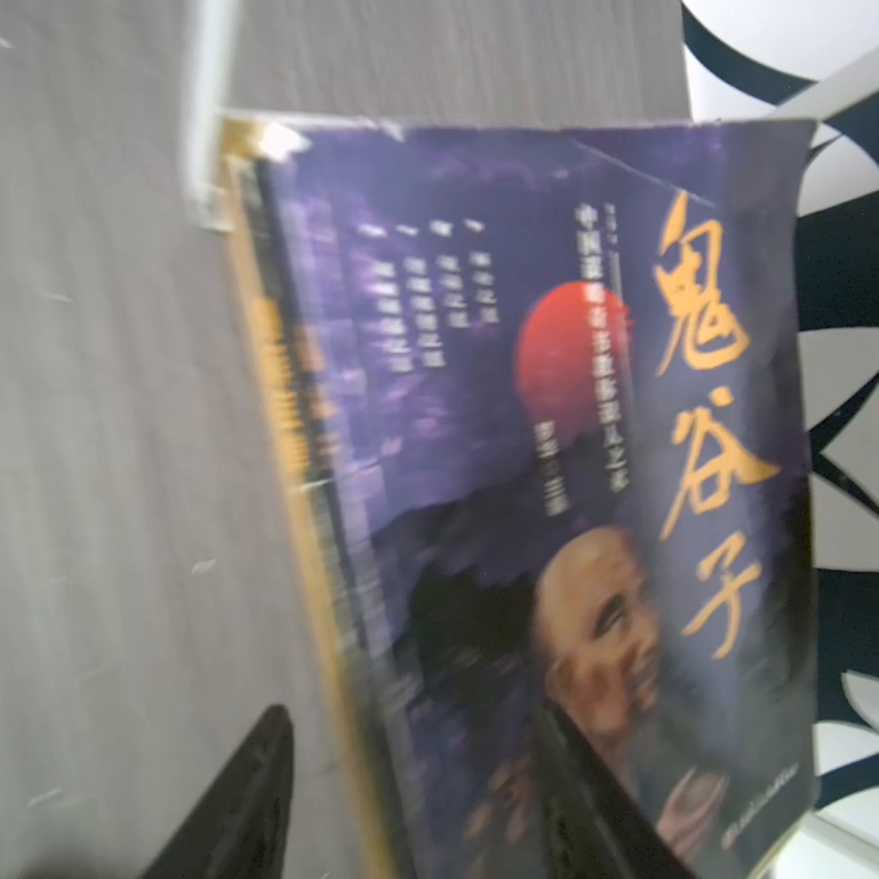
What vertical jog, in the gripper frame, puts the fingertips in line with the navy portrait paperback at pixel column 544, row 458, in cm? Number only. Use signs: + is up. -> 3.0
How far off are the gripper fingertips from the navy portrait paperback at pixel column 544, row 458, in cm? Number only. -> 6.3
